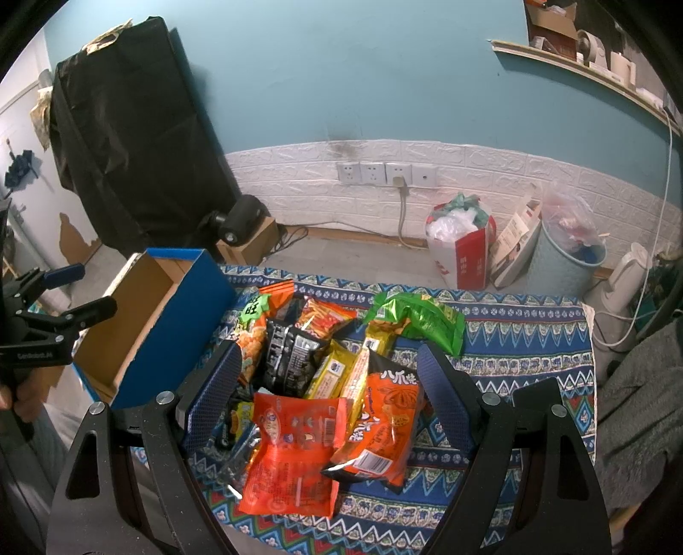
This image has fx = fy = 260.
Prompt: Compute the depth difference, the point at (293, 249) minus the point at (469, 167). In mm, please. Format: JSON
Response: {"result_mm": 457}

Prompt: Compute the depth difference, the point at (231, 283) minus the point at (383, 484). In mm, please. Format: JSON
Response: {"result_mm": 259}

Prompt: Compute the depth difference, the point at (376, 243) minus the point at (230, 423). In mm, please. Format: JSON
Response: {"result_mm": 745}

